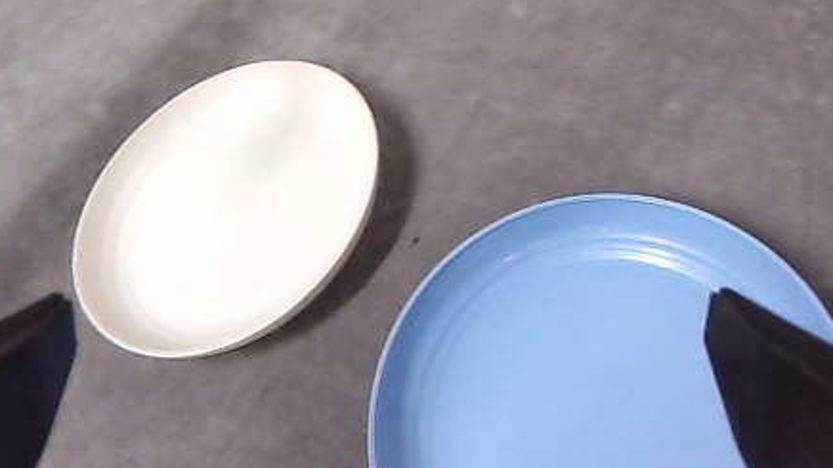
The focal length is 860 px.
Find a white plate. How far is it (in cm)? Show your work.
Pixel: (234, 207)
Opposite edges: (103, 336), (353, 86)
Span in pixels = √((353 − 103)² + (336 − 86)²) = 354 px
Actual span ≈ 19.6 cm
Depth = focal length × actual span ÷ span in pixels = 860 × 19.6 ÷ 354 = 47.6 cm
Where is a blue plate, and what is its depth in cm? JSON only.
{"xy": [604, 392], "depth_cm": 37.5}
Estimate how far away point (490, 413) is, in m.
0.386
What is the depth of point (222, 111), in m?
0.567
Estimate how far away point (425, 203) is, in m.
0.478
